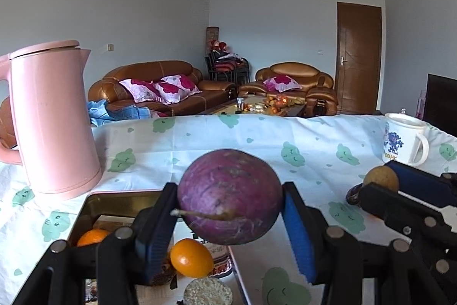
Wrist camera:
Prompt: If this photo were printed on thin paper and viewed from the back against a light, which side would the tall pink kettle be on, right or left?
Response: right

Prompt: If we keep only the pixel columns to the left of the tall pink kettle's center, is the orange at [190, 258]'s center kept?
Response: no

